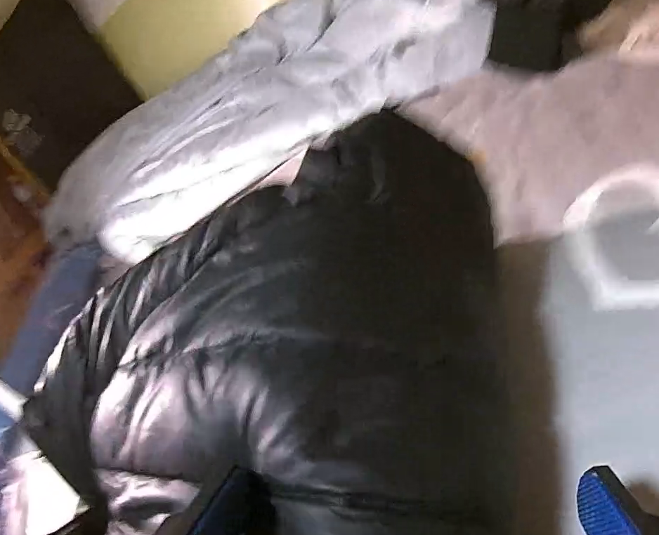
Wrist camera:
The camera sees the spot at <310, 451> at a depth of 3.9 in.
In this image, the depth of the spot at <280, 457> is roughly 4.0 in.
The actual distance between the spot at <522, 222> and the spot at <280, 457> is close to 7.9 in.
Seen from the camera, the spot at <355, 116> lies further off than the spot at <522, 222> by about 13.4 in.
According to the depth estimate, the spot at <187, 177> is 27.9 in from the camera.
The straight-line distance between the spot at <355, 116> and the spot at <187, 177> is 12.1 in.
